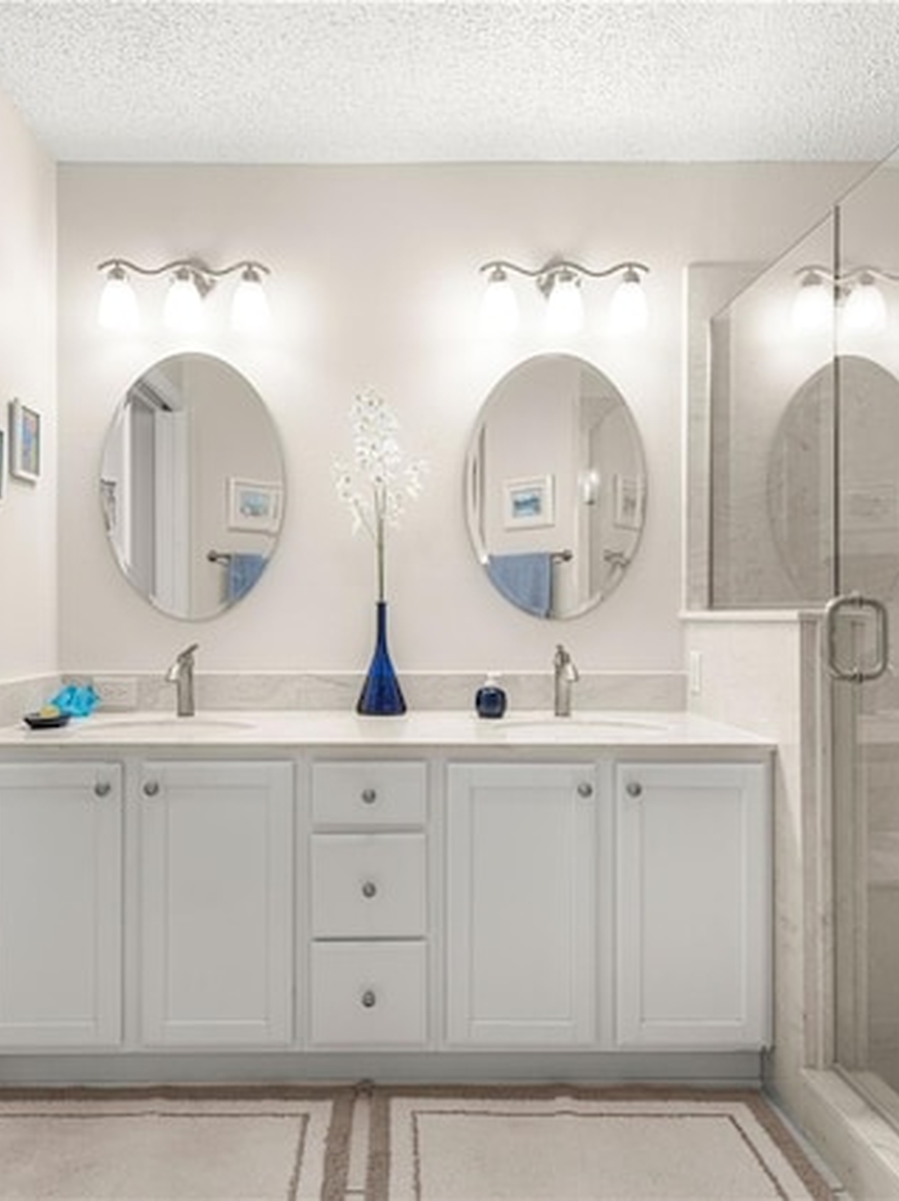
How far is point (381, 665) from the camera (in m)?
2.754
